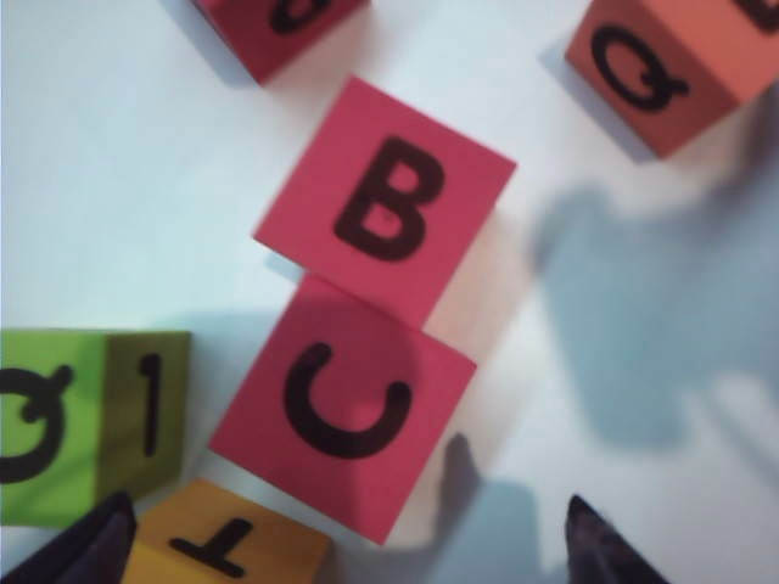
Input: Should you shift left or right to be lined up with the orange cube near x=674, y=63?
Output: right
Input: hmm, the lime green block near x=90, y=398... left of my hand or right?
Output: left
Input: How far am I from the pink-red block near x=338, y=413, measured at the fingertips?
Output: 1.8 inches
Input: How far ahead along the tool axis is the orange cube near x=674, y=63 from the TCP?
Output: 3.8 inches
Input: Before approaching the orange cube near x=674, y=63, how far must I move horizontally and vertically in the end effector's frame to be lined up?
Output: 3.2 inches right / 2.4 inches up
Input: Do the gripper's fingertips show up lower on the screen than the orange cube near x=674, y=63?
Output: yes
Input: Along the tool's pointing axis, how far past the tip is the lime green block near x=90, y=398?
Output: 1.8 inches
